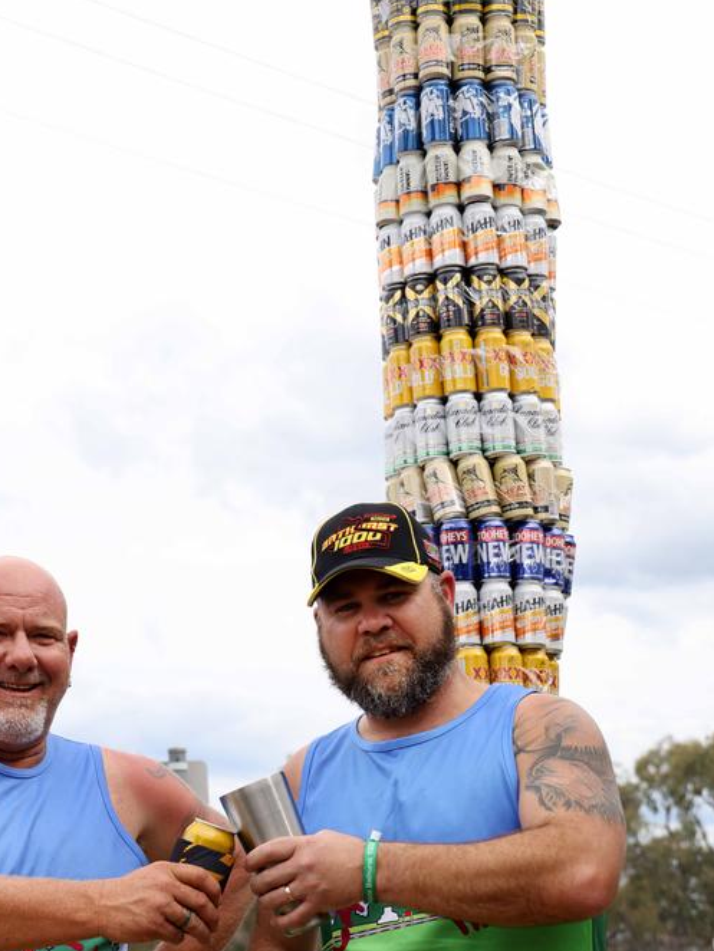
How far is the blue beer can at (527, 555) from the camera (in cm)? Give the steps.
Edges: (527, 520), (529, 582)
True size ≈ 17.4 cm
Size in the image = √((529 − 527)² + (582 − 520)²) = 62 px
Focal length ≈ 1560 px
Depth = focal length × true size / size in the image = 1560 × 17.4 / 62 = 437.8 cm
